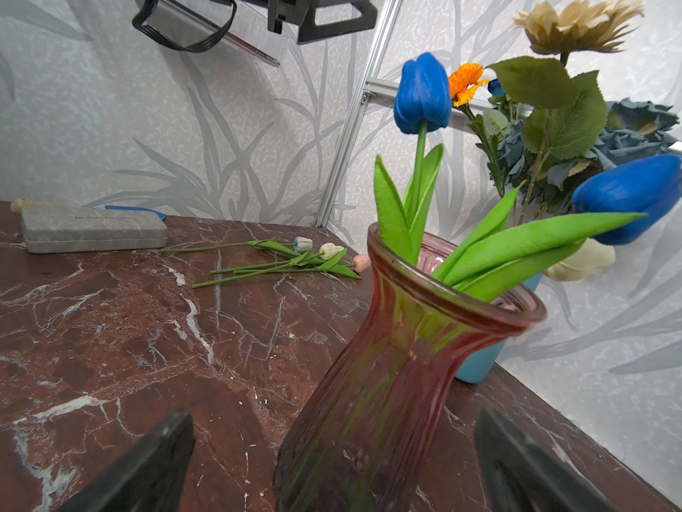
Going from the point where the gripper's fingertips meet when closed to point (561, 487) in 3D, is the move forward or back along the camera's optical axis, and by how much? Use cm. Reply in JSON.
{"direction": "back", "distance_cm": 3.1}

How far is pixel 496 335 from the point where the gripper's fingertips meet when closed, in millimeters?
84

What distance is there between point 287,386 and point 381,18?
0.850 metres

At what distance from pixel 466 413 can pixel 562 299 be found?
0.284 metres

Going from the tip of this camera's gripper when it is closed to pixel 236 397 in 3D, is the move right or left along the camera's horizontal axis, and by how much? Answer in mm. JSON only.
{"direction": "left", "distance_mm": 103}

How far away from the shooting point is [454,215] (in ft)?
2.166

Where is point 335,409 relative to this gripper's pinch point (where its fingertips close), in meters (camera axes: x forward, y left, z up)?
(0.088, -0.001, -0.040)

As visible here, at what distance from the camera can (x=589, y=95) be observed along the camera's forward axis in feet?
1.055

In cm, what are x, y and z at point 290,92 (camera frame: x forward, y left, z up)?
(71.0, 12.6, 37.8)

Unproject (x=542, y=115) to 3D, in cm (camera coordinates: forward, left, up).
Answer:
(33.1, -22.4, 14.7)

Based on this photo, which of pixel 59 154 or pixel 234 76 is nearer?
pixel 59 154

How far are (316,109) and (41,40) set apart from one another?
0.524 metres

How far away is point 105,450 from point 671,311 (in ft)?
2.301

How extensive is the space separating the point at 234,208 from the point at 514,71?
2.116 feet

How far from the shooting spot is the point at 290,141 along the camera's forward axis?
2.515ft

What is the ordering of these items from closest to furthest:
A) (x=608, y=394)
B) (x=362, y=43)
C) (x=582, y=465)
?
(x=582, y=465) < (x=608, y=394) < (x=362, y=43)

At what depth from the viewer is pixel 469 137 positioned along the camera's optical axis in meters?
0.637

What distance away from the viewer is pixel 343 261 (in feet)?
2.327

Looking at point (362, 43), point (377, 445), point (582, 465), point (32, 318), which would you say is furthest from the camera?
point (362, 43)

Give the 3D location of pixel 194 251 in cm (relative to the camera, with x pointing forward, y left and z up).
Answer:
(49.2, 25.7, 0.6)

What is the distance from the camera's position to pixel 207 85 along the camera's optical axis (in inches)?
23.33

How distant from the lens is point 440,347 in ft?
0.475

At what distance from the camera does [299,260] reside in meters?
0.586

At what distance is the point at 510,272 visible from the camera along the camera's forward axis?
154 millimetres

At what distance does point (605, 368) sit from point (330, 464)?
534 millimetres

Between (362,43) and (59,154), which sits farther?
(362,43)

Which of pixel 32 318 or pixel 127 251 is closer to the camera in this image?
pixel 32 318
